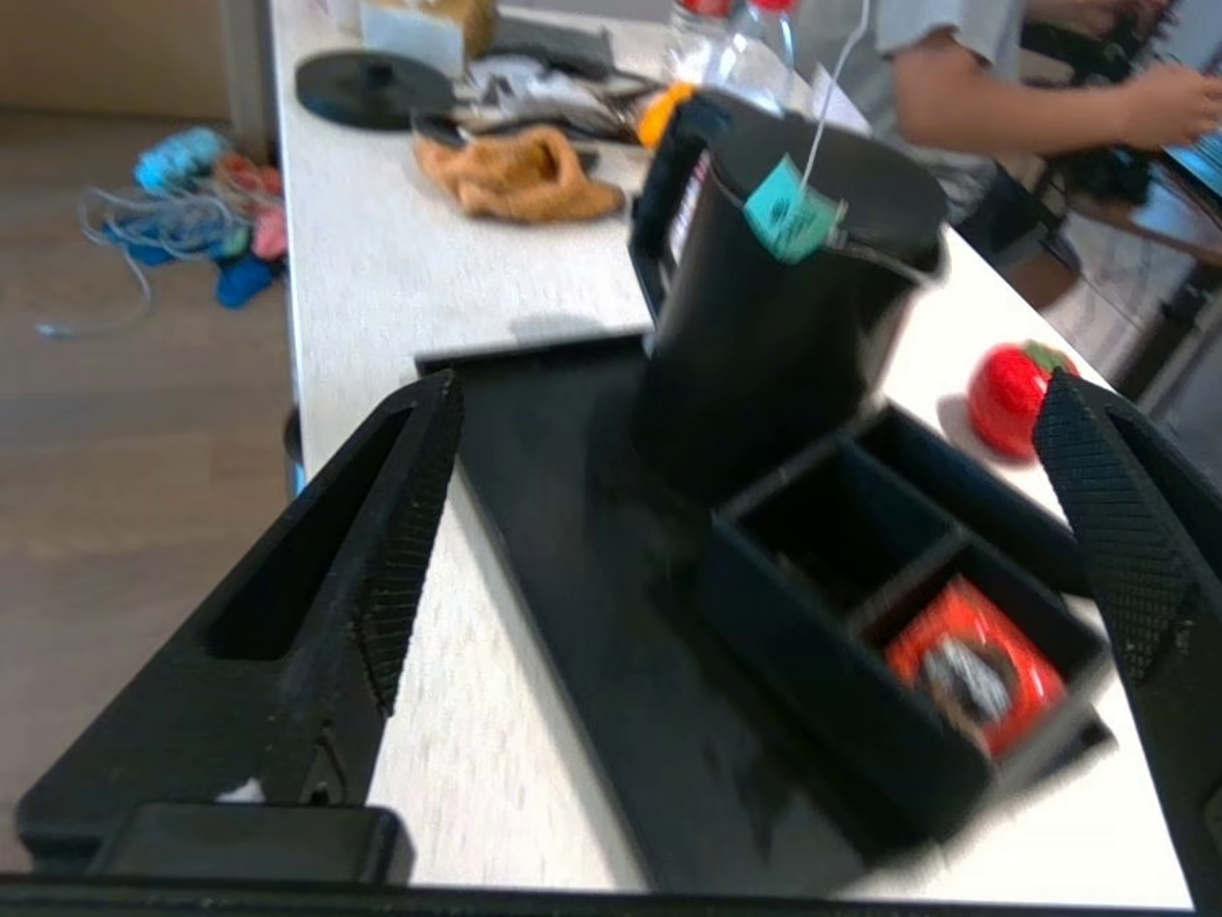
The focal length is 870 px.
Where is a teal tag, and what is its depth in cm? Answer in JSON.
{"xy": [790, 210], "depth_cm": 37.0}
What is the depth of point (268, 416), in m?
1.617
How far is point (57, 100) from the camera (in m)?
2.232
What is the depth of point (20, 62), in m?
2.153
